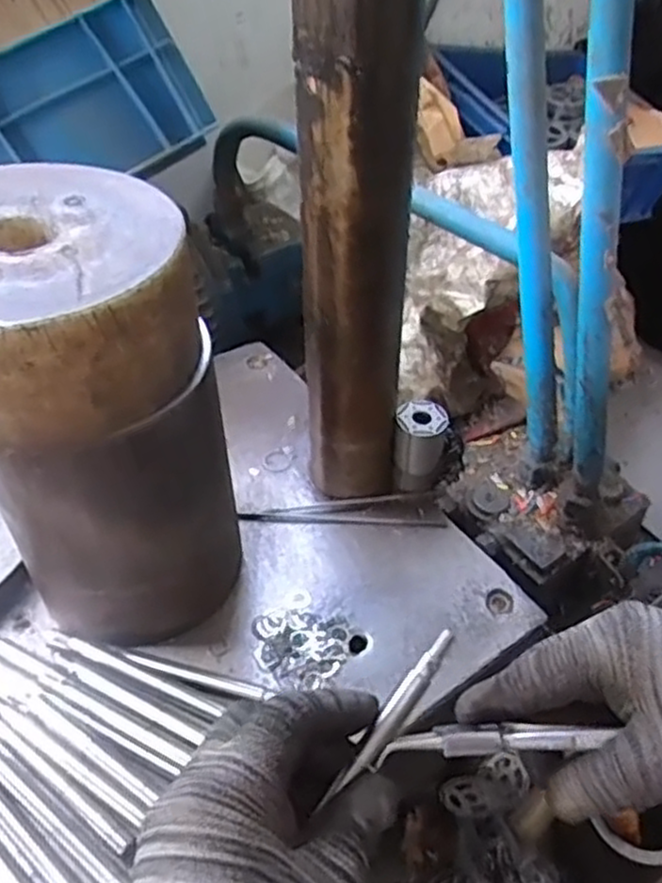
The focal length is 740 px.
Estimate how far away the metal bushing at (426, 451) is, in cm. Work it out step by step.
Edge pixels: (424, 399), (420, 492)
Actual span ≈ 7.0 cm
Apparent span = √((424 − 420)² + (492 − 399)²) = 93 px
Depth = focal length × actual span ÷ apparent span = 740 × 7.0 ÷ 93 = 55.7 cm
